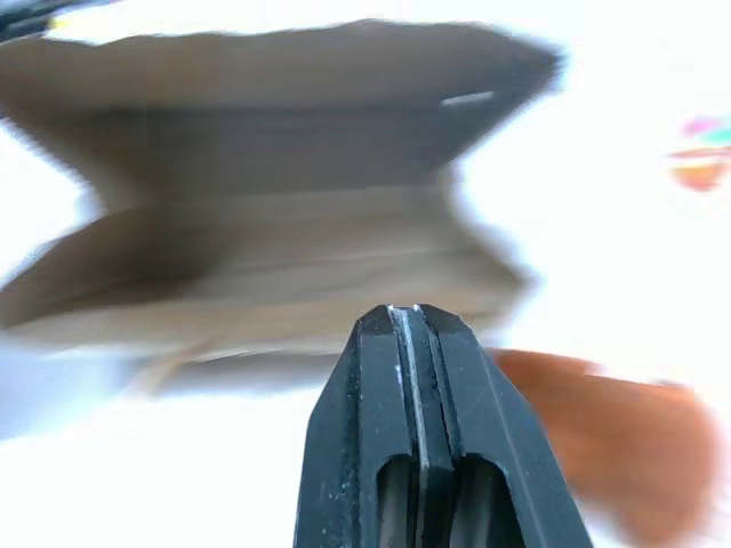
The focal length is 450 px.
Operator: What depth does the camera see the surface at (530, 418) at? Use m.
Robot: 0.063 m, roughly.
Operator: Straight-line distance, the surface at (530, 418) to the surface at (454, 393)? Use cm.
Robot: Close to 1.1 cm.
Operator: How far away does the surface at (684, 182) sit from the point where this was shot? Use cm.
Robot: I'd say 33.6 cm.
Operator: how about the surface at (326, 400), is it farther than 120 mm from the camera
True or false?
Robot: False.
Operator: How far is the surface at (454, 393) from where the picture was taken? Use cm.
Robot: Estimated at 6.4 cm.
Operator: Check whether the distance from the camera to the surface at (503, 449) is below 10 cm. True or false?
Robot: True.
